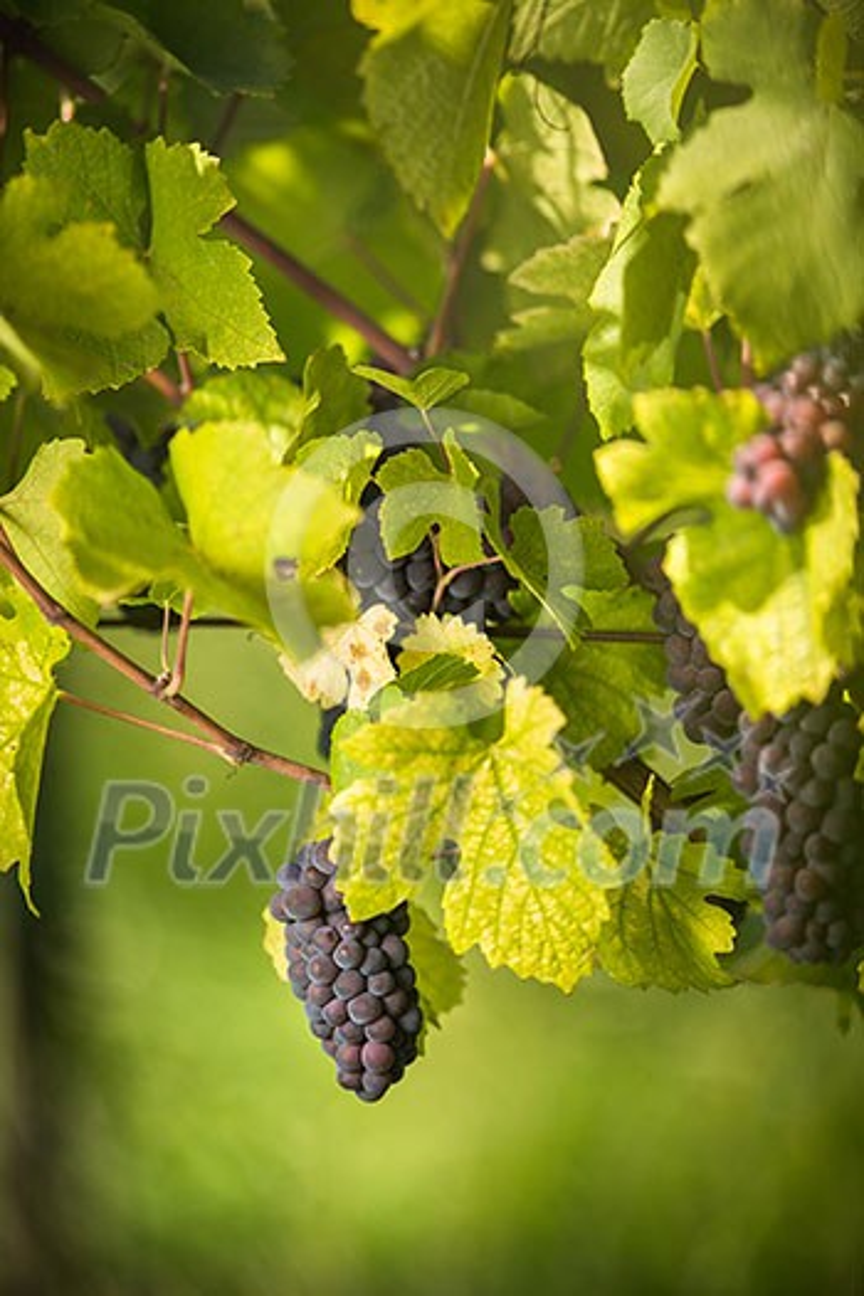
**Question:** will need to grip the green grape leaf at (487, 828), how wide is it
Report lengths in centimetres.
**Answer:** 12.5

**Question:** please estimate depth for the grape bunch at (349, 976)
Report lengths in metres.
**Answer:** 0.900

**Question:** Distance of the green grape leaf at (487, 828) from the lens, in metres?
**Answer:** 0.859

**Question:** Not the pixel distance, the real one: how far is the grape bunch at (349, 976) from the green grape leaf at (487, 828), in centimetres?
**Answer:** 9.5

